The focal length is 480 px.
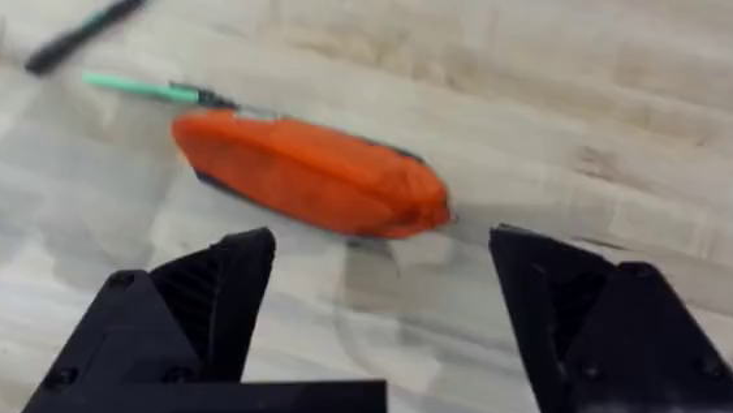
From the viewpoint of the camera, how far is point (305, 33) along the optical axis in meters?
0.457

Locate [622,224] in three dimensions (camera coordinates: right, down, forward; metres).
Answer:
(0.237, 0.017, 0.434)

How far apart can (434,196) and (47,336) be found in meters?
0.386

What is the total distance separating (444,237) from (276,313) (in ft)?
0.563

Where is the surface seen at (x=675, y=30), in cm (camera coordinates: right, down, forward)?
(29.0, -16.5, 43.9)

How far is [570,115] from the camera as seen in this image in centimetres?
44.0

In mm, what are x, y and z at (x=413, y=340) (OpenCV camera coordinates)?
(44, 124, 440)

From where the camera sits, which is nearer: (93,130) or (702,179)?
(702,179)

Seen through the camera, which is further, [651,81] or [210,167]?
[651,81]

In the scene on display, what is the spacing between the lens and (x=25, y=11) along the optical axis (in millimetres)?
471

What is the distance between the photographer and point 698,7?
43.9 centimetres

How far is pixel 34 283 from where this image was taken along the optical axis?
1.506 feet

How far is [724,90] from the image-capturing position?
434mm

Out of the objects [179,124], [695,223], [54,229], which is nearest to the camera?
[179,124]

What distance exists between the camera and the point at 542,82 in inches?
17.43

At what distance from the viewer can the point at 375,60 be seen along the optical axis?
452 millimetres

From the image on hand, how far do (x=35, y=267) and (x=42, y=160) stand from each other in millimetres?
102

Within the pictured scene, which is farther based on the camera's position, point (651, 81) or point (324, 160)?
point (651, 81)

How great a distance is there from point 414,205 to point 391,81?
142mm

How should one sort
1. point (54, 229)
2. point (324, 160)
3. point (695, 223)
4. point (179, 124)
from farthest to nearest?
1. point (54, 229)
2. point (695, 223)
3. point (179, 124)
4. point (324, 160)

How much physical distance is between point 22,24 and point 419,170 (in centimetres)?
41.2

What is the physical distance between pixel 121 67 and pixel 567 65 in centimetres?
42.4

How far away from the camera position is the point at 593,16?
0.443 meters
